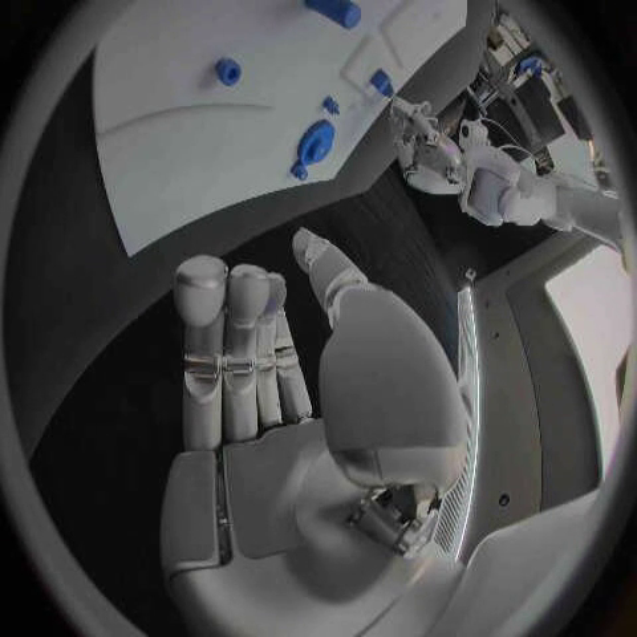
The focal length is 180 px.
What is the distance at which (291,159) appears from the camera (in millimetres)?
212

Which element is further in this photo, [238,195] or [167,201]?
[238,195]

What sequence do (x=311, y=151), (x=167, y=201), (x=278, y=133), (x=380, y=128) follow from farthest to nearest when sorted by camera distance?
(x=380, y=128) → (x=311, y=151) → (x=278, y=133) → (x=167, y=201)

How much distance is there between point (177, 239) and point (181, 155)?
103 mm

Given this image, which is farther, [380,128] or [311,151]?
[380,128]

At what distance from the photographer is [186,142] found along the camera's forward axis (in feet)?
0.305

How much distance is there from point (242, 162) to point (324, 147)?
0.119 meters

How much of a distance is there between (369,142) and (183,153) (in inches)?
16.08

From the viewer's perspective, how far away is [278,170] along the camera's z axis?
0.695 feet

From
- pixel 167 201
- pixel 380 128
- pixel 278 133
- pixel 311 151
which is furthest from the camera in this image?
pixel 380 128

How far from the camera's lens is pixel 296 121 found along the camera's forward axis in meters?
0.157

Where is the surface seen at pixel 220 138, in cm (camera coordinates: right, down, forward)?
(-8.2, -12.7, 11.5)

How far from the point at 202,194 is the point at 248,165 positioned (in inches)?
2.31

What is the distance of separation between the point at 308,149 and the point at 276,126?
71mm

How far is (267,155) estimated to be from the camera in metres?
0.175

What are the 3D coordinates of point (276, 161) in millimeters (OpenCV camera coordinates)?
(-47, -162, 195)

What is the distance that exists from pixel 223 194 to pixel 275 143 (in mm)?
77

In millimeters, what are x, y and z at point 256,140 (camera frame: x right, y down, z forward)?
(-59, -148, 145)

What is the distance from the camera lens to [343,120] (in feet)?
0.667

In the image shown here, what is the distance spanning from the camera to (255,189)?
8.28 inches

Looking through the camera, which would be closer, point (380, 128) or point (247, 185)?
point (247, 185)

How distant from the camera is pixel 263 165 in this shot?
18.4cm

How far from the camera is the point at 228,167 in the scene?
0.492ft
